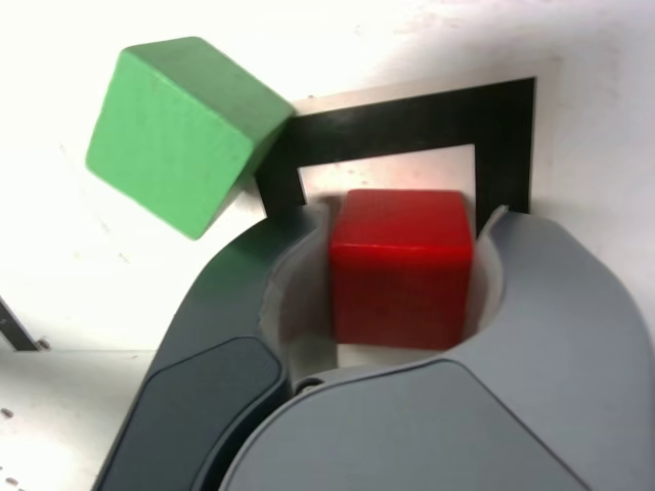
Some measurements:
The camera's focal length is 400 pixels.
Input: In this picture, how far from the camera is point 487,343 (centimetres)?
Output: 6.5 cm.
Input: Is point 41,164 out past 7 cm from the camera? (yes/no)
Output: Yes.
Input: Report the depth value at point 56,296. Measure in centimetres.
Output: 21.1 cm.
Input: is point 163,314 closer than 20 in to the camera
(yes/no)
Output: Yes.
